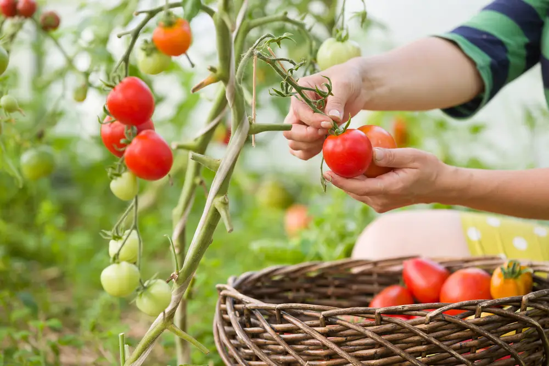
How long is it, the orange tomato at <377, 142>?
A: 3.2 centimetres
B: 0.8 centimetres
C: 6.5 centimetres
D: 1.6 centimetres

C

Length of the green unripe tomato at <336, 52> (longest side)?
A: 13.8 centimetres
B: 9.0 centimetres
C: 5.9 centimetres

C

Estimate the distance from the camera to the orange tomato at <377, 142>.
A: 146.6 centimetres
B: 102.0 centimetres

B

